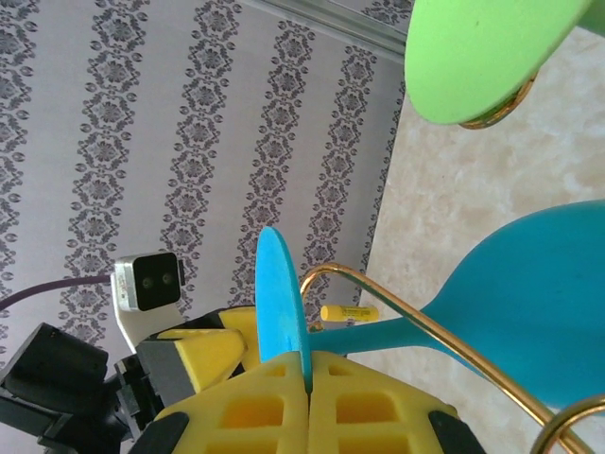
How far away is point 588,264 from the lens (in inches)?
4.48

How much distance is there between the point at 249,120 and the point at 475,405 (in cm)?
54.4

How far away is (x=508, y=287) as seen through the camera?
120mm

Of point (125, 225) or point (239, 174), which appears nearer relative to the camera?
point (125, 225)

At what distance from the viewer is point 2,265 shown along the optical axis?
1.801 ft

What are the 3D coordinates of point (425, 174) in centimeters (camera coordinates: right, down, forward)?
(19.7, -9.0, 59.4)

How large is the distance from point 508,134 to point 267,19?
16.75 inches

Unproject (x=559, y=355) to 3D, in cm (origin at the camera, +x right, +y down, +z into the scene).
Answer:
(7.7, 3.7, 11.0)

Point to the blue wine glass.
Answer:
(529, 284)

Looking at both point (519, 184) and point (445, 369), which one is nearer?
point (519, 184)

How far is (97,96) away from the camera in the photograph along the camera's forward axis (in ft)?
1.813

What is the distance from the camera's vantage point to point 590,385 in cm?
10.7

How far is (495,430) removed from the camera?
428mm

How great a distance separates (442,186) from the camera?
0.556m

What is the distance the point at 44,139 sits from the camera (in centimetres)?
53.8

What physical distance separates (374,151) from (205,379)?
622 mm

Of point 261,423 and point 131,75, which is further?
point 131,75

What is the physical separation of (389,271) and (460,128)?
258 mm
